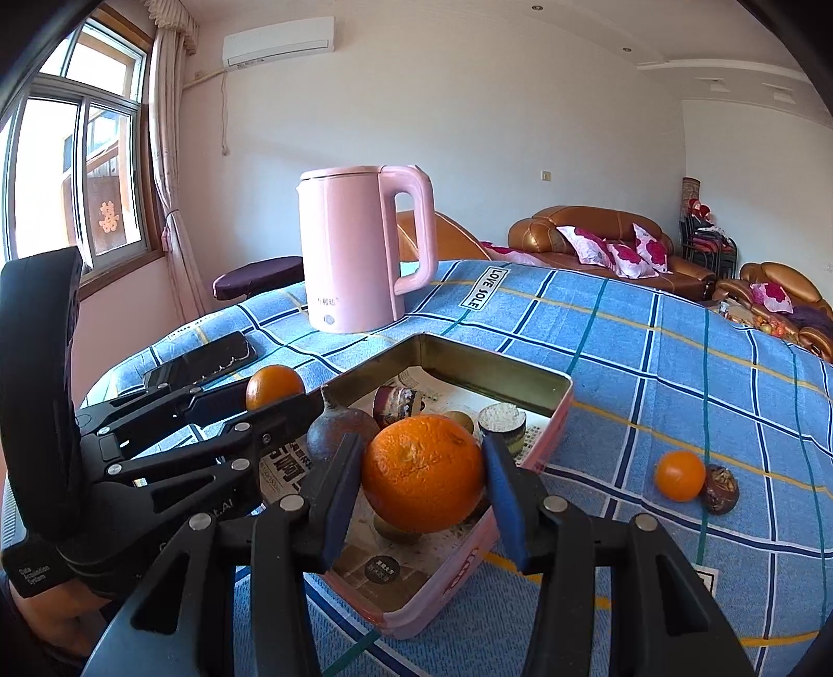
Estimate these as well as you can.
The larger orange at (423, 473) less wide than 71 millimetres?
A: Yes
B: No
A
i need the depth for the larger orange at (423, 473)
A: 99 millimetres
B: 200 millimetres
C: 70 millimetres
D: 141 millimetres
A
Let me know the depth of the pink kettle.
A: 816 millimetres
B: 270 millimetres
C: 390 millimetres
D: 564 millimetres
C
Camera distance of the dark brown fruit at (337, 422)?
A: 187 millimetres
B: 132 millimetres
A
